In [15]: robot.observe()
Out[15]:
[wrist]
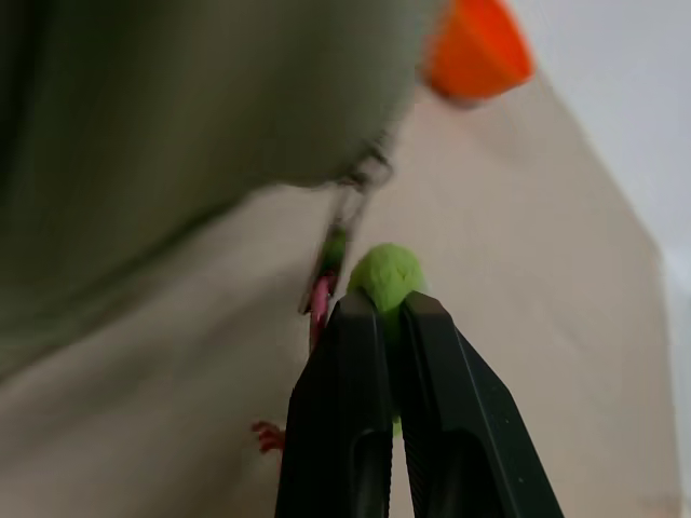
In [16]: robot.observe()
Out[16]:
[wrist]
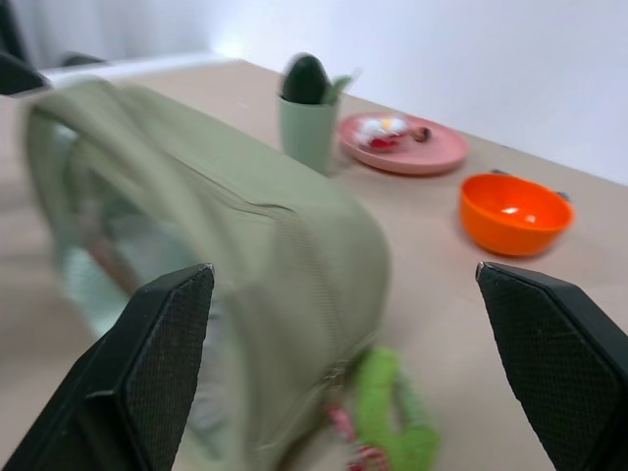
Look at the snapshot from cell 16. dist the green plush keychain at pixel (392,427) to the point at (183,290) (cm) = 20
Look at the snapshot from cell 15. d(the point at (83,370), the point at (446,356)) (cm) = 9
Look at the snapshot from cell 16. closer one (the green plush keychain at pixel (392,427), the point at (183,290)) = point at (183,290)
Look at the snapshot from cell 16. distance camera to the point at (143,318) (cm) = 7
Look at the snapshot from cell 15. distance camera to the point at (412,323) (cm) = 8
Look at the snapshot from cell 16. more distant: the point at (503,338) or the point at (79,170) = point at (79,170)
